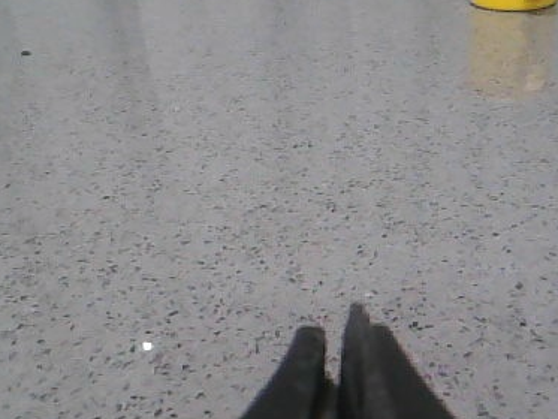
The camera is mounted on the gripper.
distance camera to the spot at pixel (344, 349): 4.9 inches
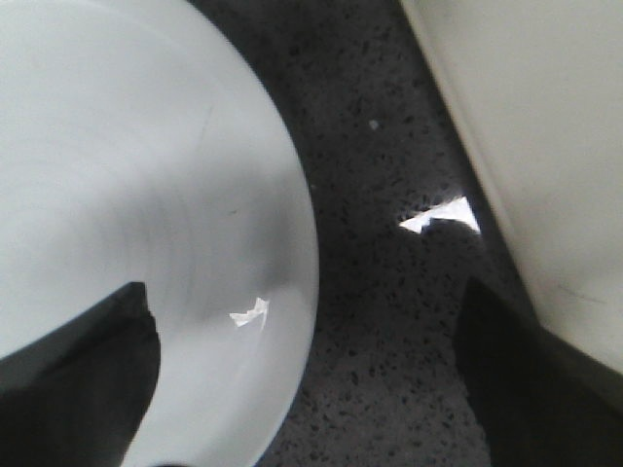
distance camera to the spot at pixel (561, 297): 5.4 inches
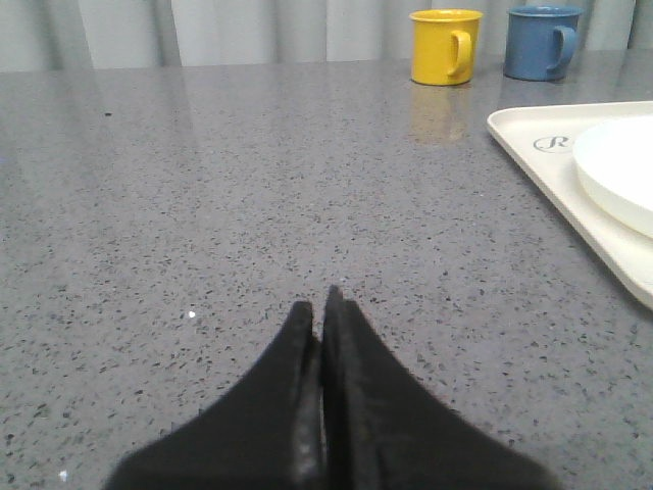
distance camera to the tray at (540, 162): 13.8 inches
